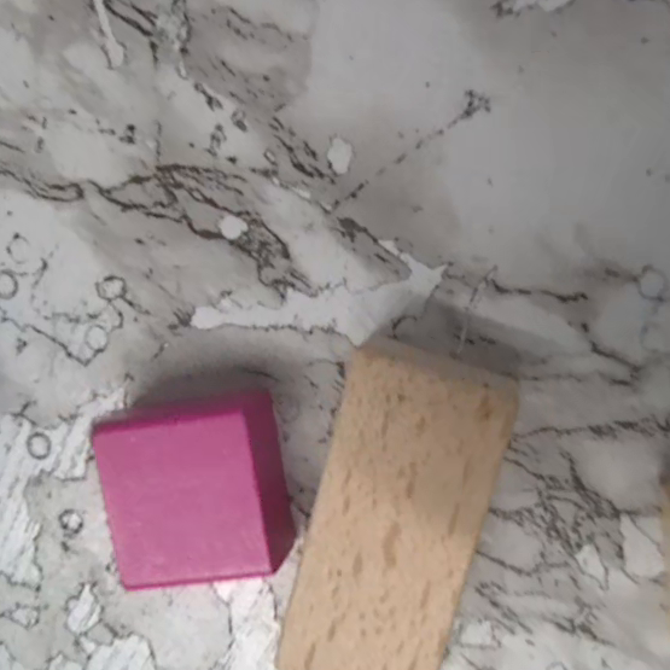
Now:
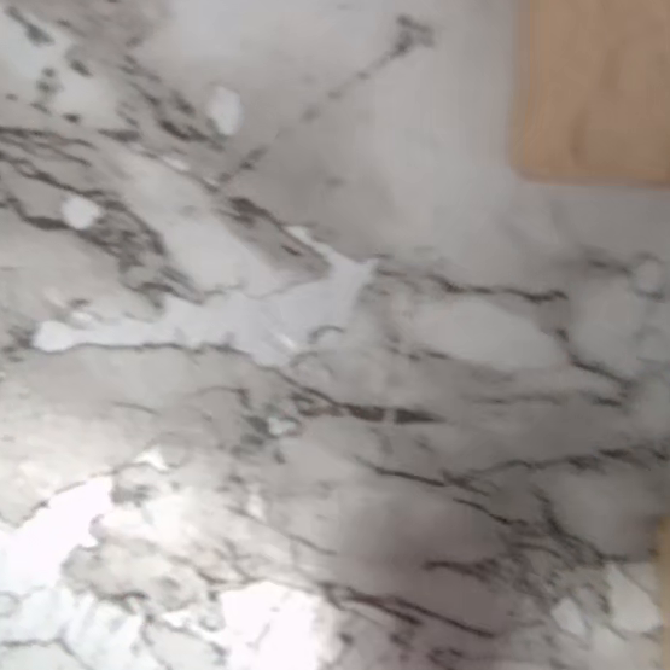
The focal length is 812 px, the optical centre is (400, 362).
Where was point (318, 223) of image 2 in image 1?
[402, 238]
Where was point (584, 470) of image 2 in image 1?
[602, 437]
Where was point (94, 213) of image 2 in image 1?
[242, 227]
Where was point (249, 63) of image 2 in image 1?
[358, 123]
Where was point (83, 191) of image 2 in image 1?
[235, 211]
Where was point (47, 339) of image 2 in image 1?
[201, 320]
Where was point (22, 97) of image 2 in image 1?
[199, 145]
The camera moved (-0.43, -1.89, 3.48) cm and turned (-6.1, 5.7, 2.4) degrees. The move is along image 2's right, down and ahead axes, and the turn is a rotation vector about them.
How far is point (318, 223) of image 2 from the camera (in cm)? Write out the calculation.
Same point in image 1: (402, 238)
Lens distortion: small, but non-square pixels can throw off triangulation
Estimated depth ≈ 10.8 cm
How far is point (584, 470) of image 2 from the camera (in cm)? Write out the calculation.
Same point in image 1: (602, 437)
Lens distortion: small, but non-square pixels can throw off triangulation
Estimated depth ≈ 11.6 cm
